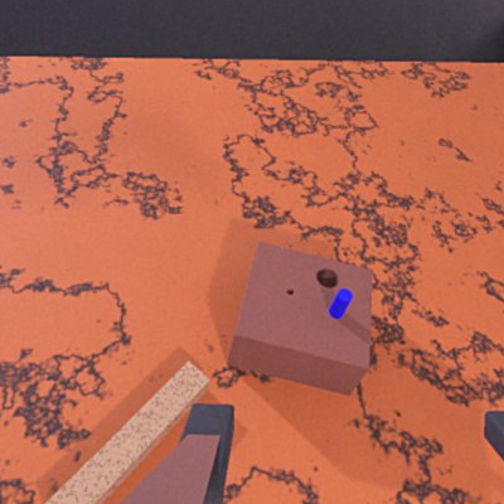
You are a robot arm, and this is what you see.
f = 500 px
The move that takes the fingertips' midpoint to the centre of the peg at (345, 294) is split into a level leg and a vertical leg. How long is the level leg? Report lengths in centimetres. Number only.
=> 11
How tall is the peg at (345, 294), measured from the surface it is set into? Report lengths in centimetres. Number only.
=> 2
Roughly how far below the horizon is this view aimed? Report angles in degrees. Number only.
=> 52
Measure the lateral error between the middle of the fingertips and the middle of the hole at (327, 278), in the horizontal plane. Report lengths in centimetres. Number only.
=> 13
